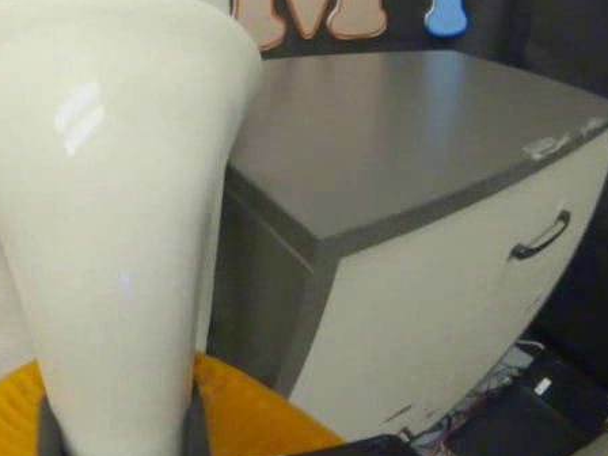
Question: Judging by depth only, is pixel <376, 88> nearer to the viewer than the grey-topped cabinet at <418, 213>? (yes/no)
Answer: no

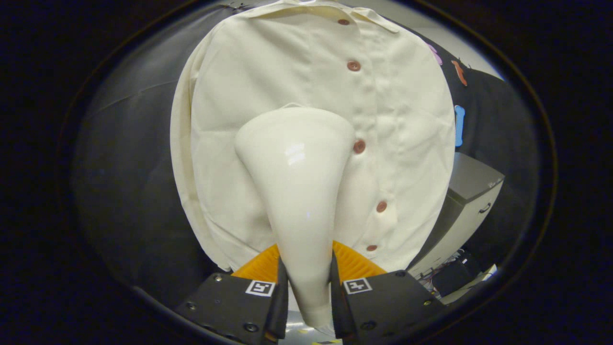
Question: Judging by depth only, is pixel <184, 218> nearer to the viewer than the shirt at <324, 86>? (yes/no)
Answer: no

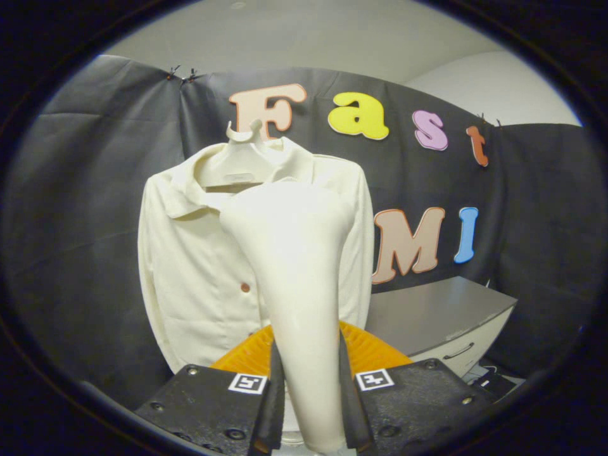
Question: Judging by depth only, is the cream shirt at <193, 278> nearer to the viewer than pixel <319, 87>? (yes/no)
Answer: yes

